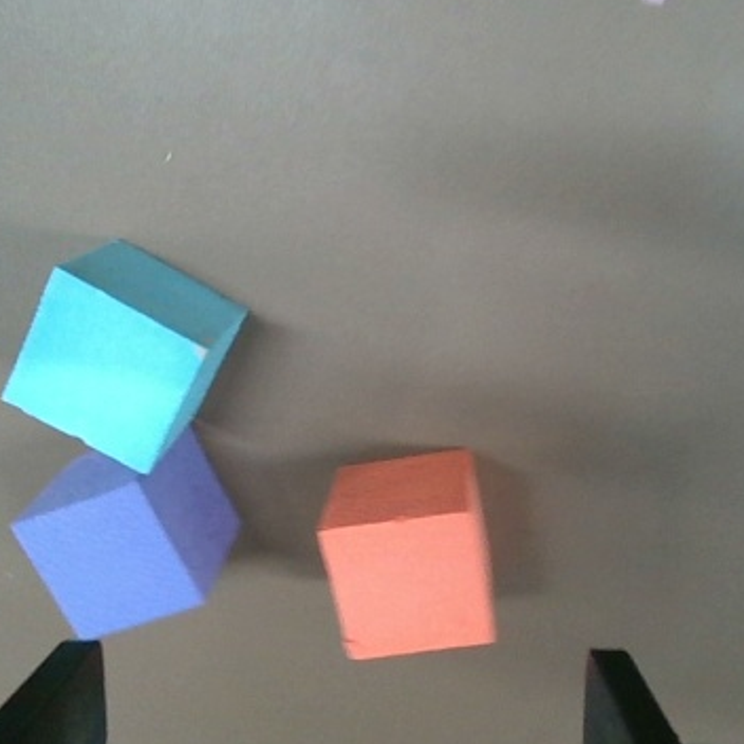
To place a cup beside the orange block at (402, 525) on the side away from the purple block at (129, 546), should it go right or left of the orange block at (402, 525) in the image? -> right
Shove the purple block at (129, 546) away from the orange block at (402, 525): does it go right or left in this picture? -> left
After turning this image 90 degrees to the right, is the light blue block at (129, 339) in the bottom or top half? -> top
